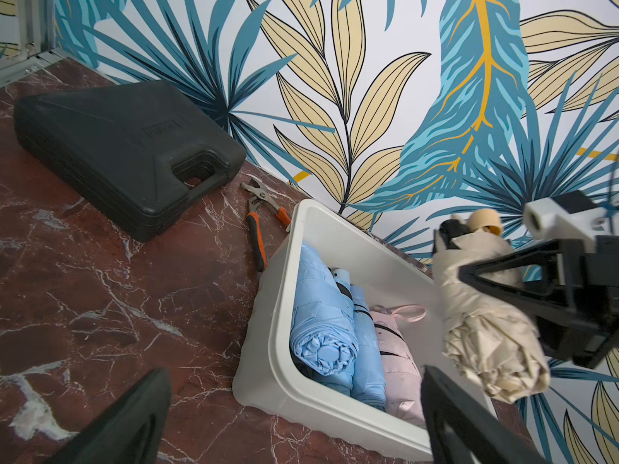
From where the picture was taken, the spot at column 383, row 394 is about twelve inches away.
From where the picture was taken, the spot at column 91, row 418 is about eight inches away.
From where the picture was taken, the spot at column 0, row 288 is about eight inches away.
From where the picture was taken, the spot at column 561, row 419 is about twenty-five inches away.
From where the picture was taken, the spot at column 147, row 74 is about nineteen inches away.
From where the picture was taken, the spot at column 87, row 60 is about eighteen inches away.
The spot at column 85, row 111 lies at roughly twelve inches from the camera.
